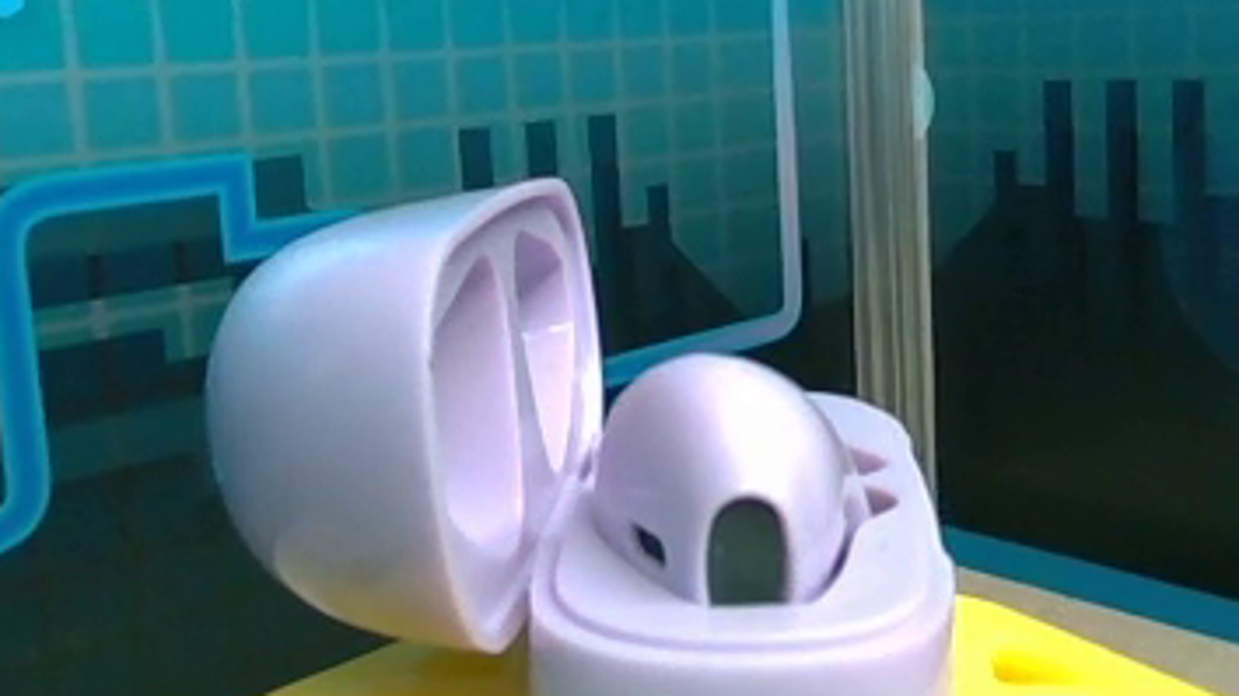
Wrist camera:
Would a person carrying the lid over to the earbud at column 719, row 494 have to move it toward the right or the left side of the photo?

Right.

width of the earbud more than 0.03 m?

No.

